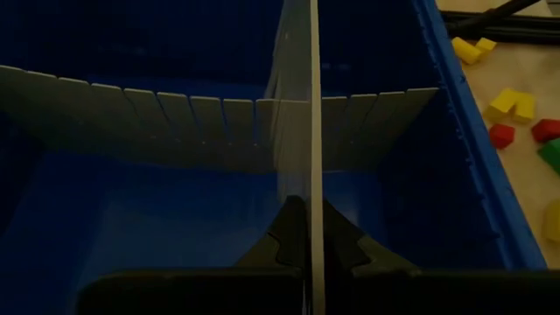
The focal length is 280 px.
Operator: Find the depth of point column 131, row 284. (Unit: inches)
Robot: It's about 1.4 in away.
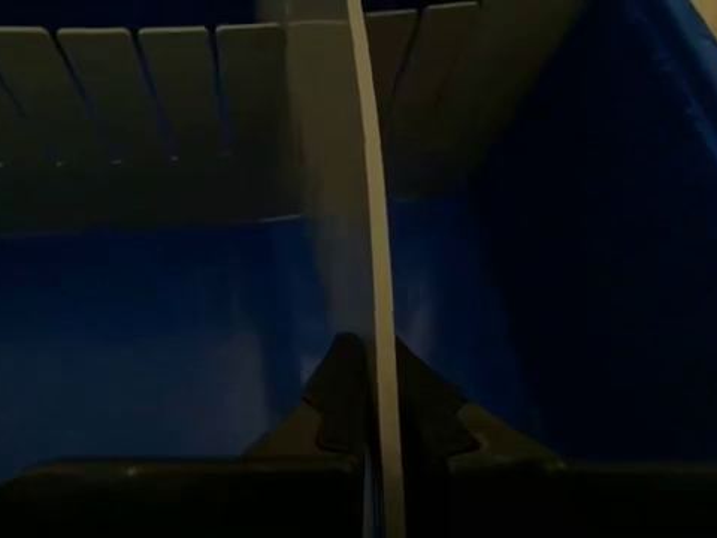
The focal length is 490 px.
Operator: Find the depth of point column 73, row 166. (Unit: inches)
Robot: It's about 7.6 in away.
